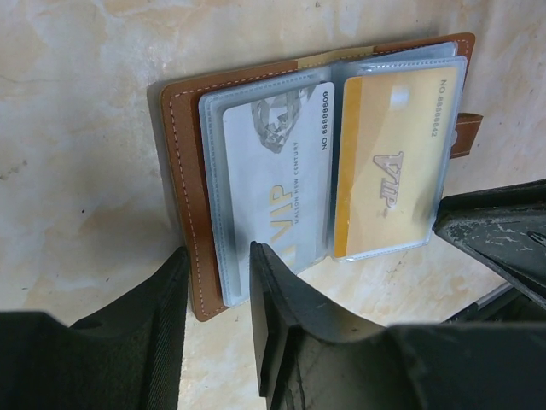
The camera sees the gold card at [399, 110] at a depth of 0.158 m.
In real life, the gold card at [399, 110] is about 0.088 m long.
